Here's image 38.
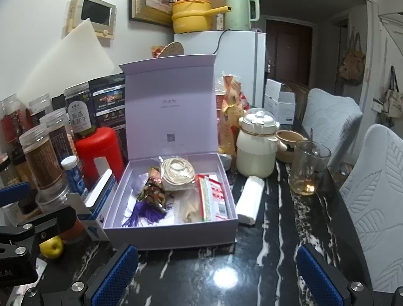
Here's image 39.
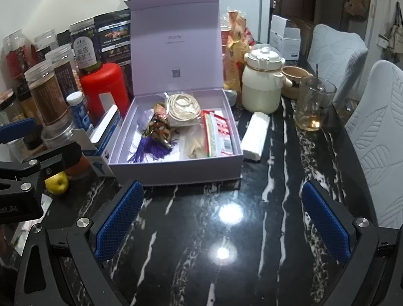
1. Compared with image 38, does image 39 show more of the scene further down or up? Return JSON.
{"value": "down"}
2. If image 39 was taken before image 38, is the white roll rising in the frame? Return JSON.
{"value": "no"}
